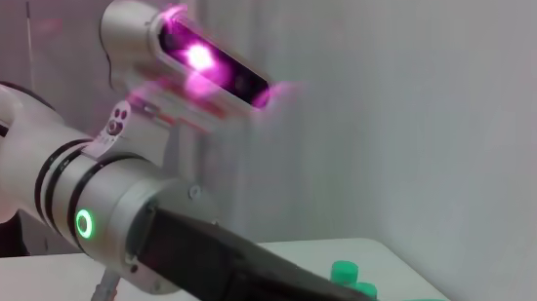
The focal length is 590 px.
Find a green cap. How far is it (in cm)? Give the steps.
Location: (345, 272)
Endpoints: (331, 273), (357, 273)
Size in pixels = 357 − 331 = 26 px
True size ≈ 1.9 cm
Distance = focal length × true size ÷ size in pixels = 590 × 1.9 ÷ 26 = 43.1 cm
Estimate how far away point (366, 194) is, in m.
0.775
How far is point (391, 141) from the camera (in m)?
0.720
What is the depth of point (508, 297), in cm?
56.1
